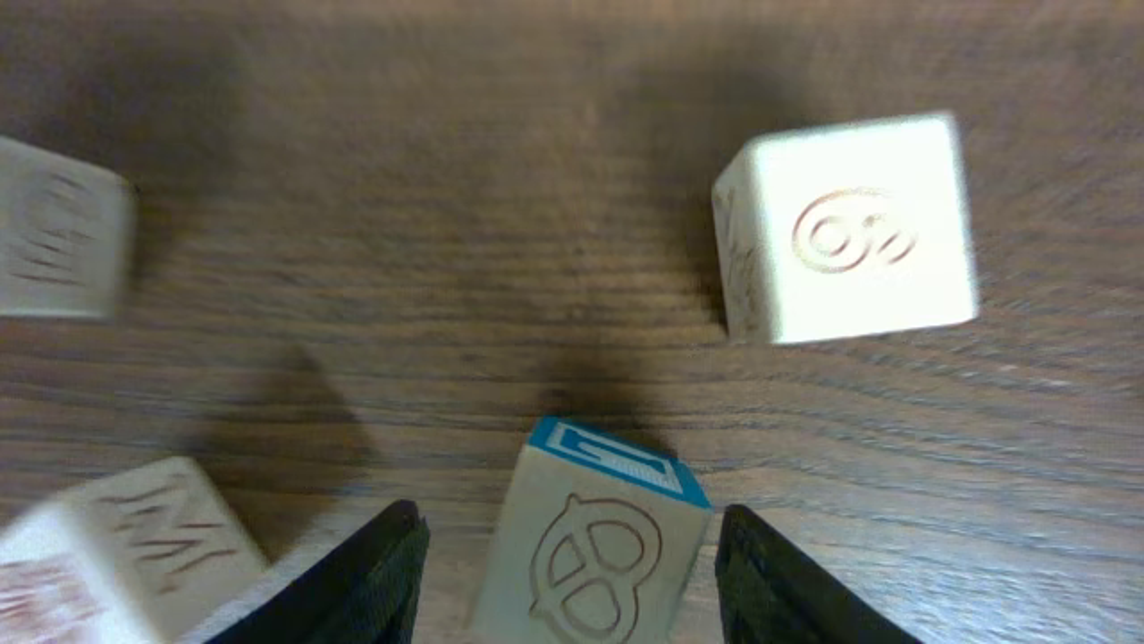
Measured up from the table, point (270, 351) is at 0.0 inches.
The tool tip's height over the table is 0.9 inches.
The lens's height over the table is 4.7 inches.
